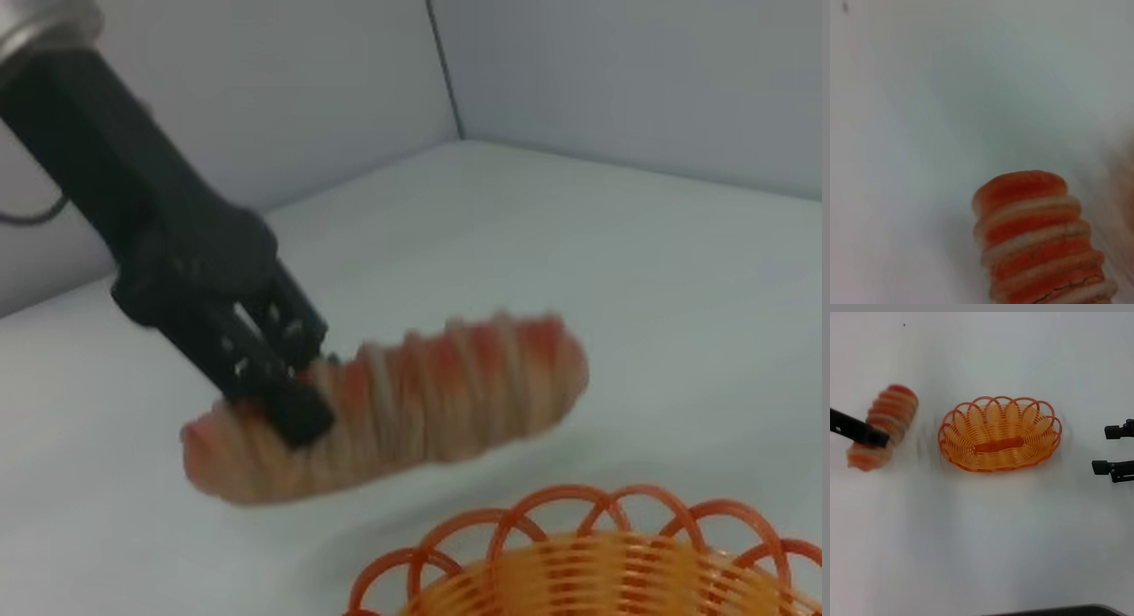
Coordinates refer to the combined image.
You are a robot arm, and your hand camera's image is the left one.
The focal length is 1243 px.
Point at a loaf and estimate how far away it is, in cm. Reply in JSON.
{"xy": [435, 400], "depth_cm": 41.6}
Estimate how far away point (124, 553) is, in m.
0.515
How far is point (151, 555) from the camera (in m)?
0.507
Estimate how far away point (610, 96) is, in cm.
79.3
